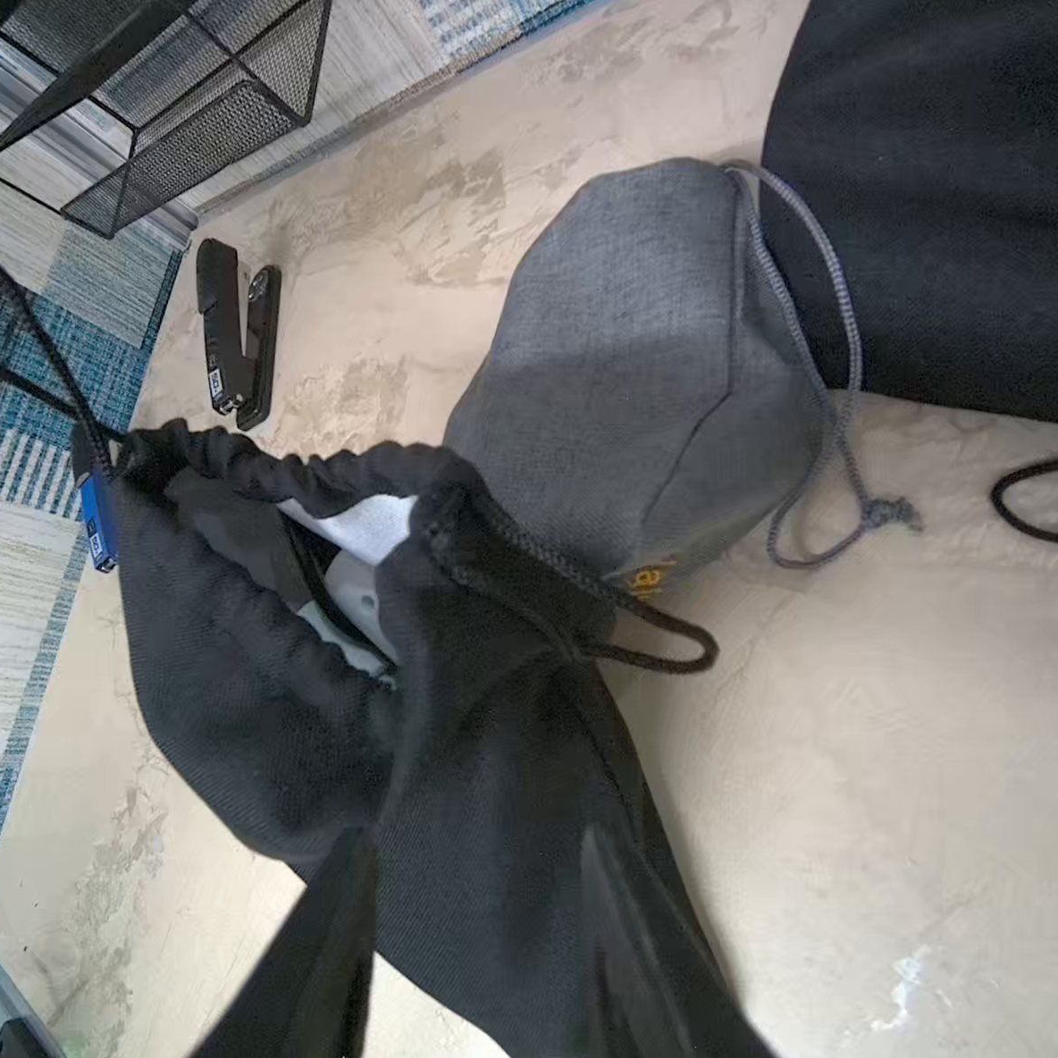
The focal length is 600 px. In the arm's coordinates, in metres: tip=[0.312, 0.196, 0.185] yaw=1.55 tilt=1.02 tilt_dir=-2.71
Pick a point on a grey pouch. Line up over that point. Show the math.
Grey pouch: pixel (689, 400)
Going straight down, the gripper lands at: (751, 832)
Error right in the picture ≈ 0.016 m (as if seen from straight overhead; perspective puts the point's pixel left of the landing spot)
Error up in the picture ≈ 0.136 m
Picture right, in the arm's axes = (cos(yaw), sin(yaw)) = (cos(1.55), sin(1.55)) = (0.021, 1.000)
Picture up, in the arm's axes = (-sin(yaw), cos(yaw)) = (-1.000, 0.021)
Move = error right × picture right + error up × picture up = 0.016 × (0.021, 1.000) + 0.136 × (-1.000, 0.021) = (-0.136, 0.019) m
Goal = tip + move = (0.312, 0.196) + (-0.136, 0.019) = (0.176, 0.215) m
Distance to move = √((-0.136)² + 0.019²) = 0.137 m
Lined up already (within 0.02 m)? 0.137 ≥ 0.02, so no
